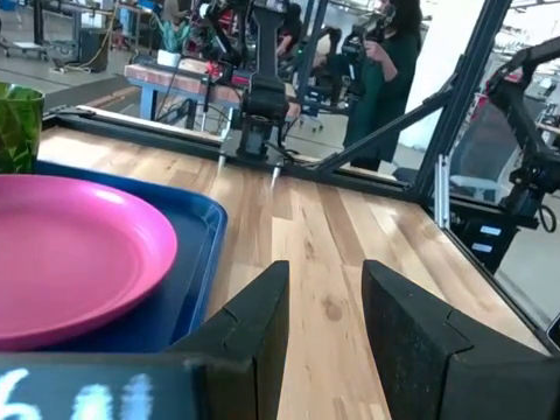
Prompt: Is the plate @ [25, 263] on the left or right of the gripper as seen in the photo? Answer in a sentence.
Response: Compared with the jaws, the plate @ [25, 263] is off to the left.

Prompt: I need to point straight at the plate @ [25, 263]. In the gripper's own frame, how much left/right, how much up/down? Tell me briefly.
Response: Go 245 mm to the left and 96 mm down.

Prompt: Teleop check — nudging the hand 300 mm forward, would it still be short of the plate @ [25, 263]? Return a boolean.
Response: false

